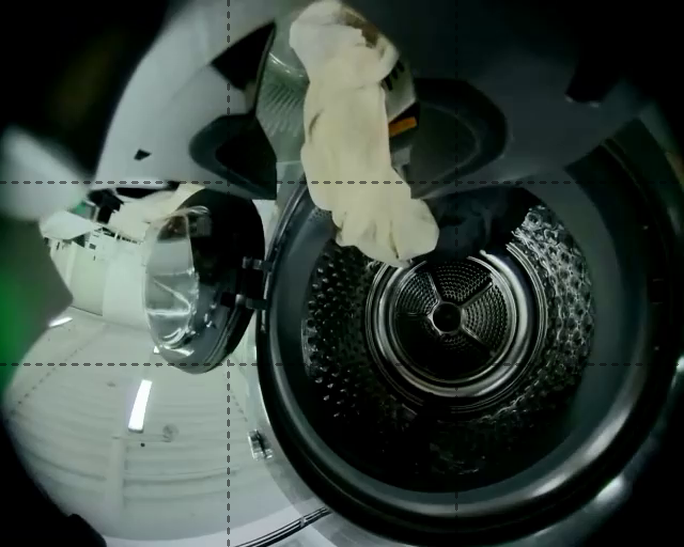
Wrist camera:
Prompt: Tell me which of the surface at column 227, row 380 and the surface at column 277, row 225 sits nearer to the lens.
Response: The surface at column 277, row 225

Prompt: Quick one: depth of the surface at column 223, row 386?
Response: 2518 mm

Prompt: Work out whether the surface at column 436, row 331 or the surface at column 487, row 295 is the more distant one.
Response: The surface at column 436, row 331

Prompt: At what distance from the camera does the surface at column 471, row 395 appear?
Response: 319 mm

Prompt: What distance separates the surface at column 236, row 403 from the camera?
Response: 2155 mm

